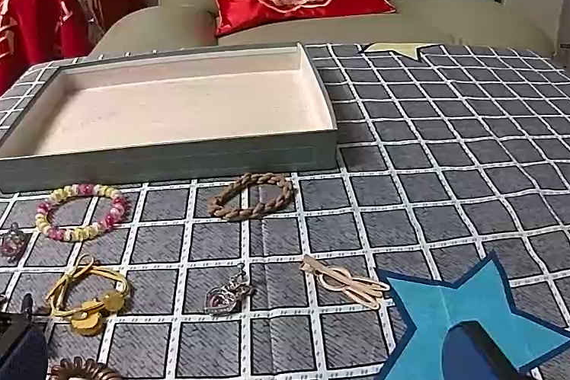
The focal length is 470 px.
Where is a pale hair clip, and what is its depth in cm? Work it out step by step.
Location: (342, 279)
Opposite edges: (300, 266), (386, 299)
Apparent size = √((386 − 300)² + (299 − 266)²) = 92 px
True size ≈ 5.6 cm
Distance = focal length × true size ÷ apparent size = 470 × 5.6 ÷ 92 = 28.6 cm
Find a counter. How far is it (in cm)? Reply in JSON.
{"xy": [485, 168], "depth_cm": 35.7}
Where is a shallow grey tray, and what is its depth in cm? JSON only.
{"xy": [171, 156], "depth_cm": 35.8}
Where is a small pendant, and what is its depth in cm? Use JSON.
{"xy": [228, 290], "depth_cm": 27.4}
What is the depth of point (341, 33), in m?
0.91
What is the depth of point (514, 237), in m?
0.29
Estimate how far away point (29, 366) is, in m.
0.09
